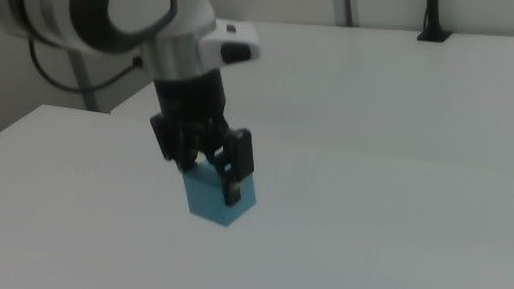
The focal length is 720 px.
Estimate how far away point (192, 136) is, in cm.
83.5
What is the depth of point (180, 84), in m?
0.79
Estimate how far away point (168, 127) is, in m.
0.88
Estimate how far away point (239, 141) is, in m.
0.81
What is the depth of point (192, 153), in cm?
89.9
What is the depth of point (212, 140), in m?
0.83
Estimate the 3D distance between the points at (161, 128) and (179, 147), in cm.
3.6
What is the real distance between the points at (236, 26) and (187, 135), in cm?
14.2
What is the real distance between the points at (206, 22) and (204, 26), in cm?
1.4
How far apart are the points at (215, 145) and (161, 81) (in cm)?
9.4
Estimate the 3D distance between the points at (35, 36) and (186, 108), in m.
0.17
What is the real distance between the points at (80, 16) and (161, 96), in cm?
16.5
